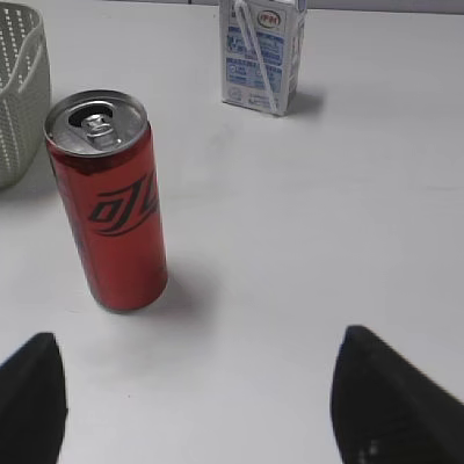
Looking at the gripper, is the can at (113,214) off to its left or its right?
Left
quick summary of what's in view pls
A red drink can stands on a white tabletop with part of a woven-look basket at the left, a small carton with a straw at the back, and two dark, blurry gripper fingers in the foreground.
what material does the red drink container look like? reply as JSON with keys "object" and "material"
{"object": "red drink container", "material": "metal"}
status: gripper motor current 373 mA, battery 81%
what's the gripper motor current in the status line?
The gripper motor current is 373 mA.
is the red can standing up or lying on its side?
The red can is standing upright.
